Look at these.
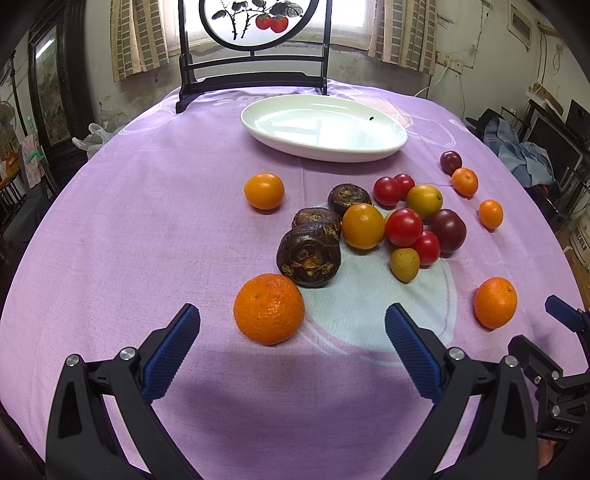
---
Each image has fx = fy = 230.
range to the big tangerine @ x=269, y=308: 0.12m.
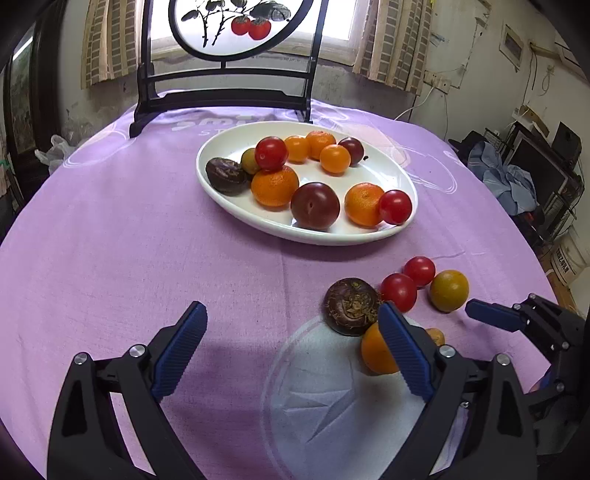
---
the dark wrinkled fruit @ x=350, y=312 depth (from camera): 0.14m.
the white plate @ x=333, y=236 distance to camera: 0.16m.
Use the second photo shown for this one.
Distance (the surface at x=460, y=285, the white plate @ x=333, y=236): 0.12m.
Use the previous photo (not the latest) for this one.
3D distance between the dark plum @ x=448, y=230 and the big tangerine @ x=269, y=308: 0.17m.
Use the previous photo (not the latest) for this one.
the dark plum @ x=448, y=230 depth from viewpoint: 0.17m.
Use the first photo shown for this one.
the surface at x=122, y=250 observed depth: 0.18m.
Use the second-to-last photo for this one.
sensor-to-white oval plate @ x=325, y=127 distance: 0.33m.
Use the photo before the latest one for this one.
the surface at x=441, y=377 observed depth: 0.05m.
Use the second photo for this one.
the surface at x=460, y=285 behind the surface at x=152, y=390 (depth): 0.10m.
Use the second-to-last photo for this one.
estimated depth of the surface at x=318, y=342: 0.14m.
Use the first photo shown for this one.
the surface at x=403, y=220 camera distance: 0.16m.
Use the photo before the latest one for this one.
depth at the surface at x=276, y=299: 0.12m.
